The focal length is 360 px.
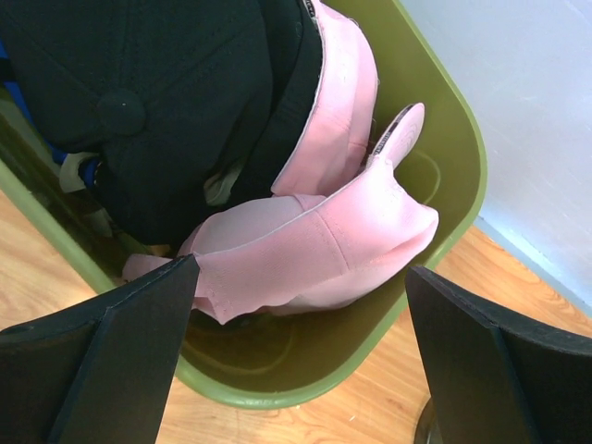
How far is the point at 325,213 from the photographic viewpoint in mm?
153

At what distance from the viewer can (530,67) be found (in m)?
0.319

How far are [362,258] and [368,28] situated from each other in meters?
0.220

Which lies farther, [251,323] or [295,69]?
[251,323]

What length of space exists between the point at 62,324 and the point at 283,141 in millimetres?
158

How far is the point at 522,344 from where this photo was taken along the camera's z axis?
7.2 centimetres

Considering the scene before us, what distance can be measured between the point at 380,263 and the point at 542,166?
316 millimetres

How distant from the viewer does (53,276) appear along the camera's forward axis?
0.291m

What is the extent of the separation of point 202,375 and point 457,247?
0.407 metres

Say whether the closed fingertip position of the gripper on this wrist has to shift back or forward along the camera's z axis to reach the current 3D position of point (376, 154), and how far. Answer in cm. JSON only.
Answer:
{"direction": "forward", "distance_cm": 4.3}

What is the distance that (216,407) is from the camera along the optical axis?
32.4cm

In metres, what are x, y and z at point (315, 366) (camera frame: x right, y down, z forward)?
(0.008, 0.082, 0.209)

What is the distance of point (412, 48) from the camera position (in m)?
0.281

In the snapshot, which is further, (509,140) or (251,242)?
(509,140)

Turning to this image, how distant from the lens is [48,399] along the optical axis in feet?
0.212

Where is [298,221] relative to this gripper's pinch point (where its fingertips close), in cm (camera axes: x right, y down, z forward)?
(-0.1, -2.0, 0.1)

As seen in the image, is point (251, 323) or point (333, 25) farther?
point (251, 323)

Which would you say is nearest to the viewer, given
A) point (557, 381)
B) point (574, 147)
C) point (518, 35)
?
point (557, 381)

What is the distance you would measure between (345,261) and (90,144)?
0.117 m

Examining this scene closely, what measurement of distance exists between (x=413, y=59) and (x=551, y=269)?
1.488ft

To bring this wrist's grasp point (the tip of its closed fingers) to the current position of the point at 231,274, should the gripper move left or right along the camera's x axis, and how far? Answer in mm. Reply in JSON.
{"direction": "left", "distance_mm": 29}

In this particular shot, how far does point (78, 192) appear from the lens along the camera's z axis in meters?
0.254

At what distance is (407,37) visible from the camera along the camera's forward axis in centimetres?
27.8

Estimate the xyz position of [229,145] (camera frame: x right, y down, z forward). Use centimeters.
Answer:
(-4.0, -4.4, 20.0)

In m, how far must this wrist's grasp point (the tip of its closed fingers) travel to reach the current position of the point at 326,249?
0.015

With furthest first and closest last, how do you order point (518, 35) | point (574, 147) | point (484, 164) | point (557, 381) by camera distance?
point (574, 147) → point (518, 35) → point (484, 164) → point (557, 381)

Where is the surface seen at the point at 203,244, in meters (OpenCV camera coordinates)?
(-0.051, 0.010, 0.186)
